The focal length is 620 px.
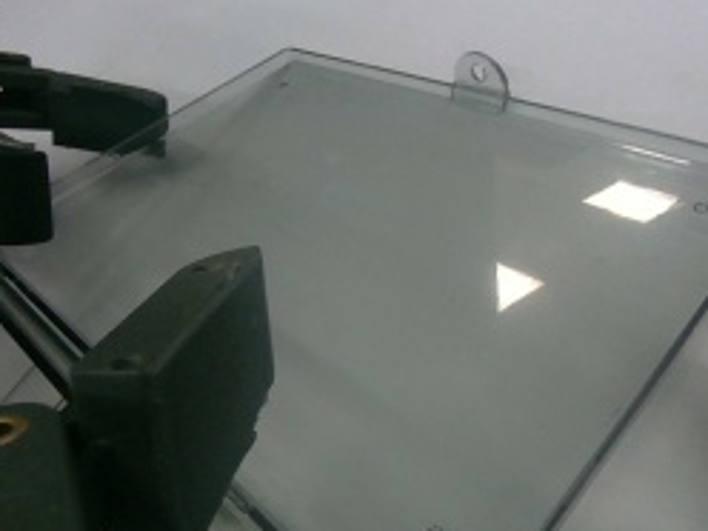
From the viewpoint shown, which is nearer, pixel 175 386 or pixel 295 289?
pixel 175 386

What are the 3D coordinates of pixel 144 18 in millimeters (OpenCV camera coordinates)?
(-101, -121, 329)

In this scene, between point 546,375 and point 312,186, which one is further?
point 312,186

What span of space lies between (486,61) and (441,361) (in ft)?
0.336

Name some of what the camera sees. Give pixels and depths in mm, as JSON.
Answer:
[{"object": "lid", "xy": [418, 275], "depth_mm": 164}]

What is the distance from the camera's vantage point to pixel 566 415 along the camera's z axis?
126mm

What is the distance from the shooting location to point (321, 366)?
163 millimetres

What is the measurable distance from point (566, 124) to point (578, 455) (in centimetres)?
9.3

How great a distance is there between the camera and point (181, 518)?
7.0 cm

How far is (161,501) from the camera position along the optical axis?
6.9 centimetres

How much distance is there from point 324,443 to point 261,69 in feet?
0.531

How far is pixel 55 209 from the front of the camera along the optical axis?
26.8 cm

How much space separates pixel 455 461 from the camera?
132 mm

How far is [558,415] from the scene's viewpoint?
0.415ft

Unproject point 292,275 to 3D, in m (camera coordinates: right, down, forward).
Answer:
(-0.017, 0.003, 0.186)

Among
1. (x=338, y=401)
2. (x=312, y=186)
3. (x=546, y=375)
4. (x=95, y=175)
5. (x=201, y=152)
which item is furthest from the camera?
(x=95, y=175)

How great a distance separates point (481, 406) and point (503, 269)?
0.118 feet

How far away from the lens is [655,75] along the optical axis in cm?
16.2
